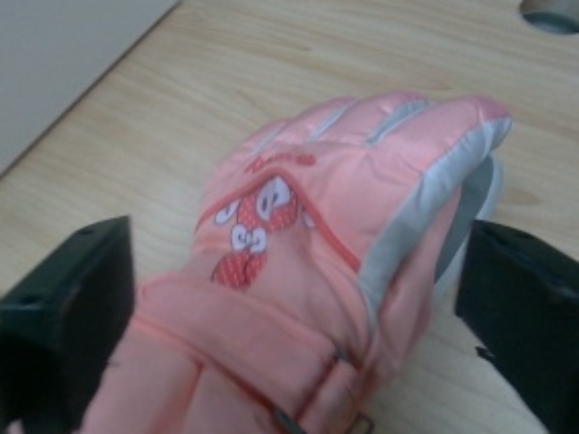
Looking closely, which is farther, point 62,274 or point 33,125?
point 33,125

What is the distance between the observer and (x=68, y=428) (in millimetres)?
62

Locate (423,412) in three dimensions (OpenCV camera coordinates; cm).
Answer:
(5.6, 8.3, 19.1)

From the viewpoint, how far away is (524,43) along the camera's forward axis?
31.1 cm

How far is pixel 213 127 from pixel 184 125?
1.9 cm

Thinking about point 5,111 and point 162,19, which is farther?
point 162,19

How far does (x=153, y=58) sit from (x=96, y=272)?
11.18 inches

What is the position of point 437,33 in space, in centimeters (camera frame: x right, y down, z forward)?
(10.2, -12.8, 32.0)

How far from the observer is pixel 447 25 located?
32.4 cm

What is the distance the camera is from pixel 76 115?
291mm

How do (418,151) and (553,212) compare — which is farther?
(553,212)

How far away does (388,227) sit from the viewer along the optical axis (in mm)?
132

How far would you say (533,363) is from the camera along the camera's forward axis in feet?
0.251

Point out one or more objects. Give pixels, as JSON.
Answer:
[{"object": "padded pink ski glove", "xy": [300, 288]}]

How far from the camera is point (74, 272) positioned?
6.9 cm

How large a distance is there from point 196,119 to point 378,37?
0.466ft

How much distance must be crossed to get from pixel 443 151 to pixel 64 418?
4.83 inches

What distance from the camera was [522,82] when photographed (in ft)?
0.955
